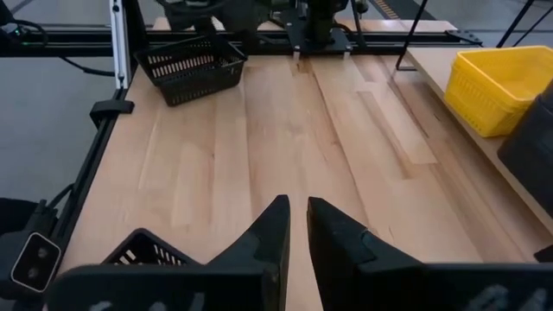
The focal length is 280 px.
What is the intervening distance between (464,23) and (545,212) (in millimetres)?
3404

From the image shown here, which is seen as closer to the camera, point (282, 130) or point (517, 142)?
point (517, 142)

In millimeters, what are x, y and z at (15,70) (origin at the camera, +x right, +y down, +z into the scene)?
(-1741, -576, 1844)

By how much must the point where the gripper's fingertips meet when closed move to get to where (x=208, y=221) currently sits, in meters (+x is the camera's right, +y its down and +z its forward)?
(-0.087, 0.055, 0.206)

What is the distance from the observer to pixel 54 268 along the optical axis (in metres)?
0.261

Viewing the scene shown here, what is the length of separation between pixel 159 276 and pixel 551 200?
40.0cm

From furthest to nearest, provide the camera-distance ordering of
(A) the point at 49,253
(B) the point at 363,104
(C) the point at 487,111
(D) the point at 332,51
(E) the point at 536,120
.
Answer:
1. (D) the point at 332,51
2. (B) the point at 363,104
3. (C) the point at 487,111
4. (E) the point at 536,120
5. (A) the point at 49,253

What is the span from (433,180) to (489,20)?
12.031ft

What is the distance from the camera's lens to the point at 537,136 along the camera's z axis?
297 millimetres

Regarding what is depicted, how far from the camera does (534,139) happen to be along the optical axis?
0.986ft

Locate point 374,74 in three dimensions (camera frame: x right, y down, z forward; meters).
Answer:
(0.194, -0.163, 0.551)

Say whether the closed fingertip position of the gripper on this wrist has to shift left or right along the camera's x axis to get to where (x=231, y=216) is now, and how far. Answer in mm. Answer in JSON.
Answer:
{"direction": "left", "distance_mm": 63}

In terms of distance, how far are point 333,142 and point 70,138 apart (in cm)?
158.3

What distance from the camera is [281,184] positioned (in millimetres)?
357

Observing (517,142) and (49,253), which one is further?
(517,142)

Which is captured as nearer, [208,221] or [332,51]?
[208,221]

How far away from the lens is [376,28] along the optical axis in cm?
67.7

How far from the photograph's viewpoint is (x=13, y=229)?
261 mm

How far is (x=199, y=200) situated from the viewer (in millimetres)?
333

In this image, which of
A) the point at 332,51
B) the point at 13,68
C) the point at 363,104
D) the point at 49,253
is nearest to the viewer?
the point at 49,253

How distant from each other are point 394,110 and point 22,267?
512 mm

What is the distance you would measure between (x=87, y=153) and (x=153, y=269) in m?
0.416

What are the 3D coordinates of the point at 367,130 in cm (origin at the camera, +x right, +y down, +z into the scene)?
(14.3, -4.2, 43.9)

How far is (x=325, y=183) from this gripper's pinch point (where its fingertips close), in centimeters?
25.9

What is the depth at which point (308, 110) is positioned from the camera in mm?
463

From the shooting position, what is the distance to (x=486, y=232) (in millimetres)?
328

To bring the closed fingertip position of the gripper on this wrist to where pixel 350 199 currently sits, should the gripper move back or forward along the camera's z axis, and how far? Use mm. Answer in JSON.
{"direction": "forward", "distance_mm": 239}
